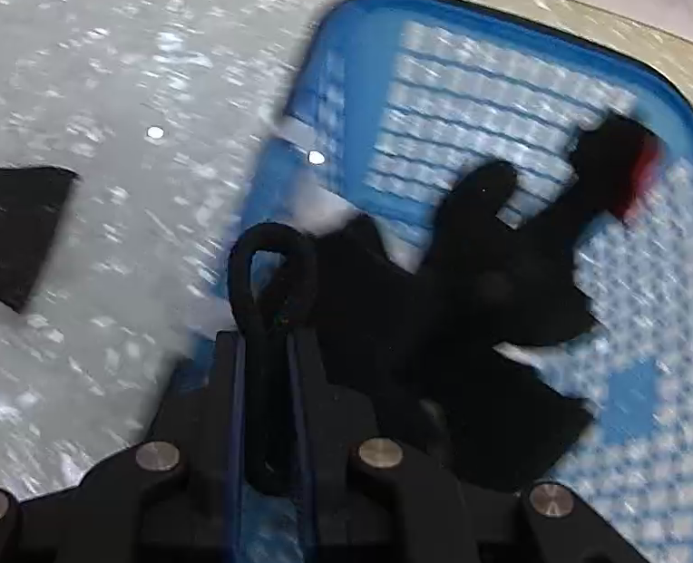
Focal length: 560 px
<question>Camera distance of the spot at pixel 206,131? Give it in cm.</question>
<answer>About 32.0cm.</answer>
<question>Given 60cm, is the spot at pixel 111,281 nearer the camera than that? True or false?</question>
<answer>True.</answer>
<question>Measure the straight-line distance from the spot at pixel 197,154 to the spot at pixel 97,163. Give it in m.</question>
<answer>About 0.061m.</answer>
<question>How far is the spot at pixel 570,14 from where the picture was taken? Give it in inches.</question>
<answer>About 16.7in.</answer>
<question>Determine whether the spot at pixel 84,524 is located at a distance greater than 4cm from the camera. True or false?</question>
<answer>True.</answer>
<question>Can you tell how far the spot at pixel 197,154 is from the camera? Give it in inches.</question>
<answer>About 12.3in.</answer>
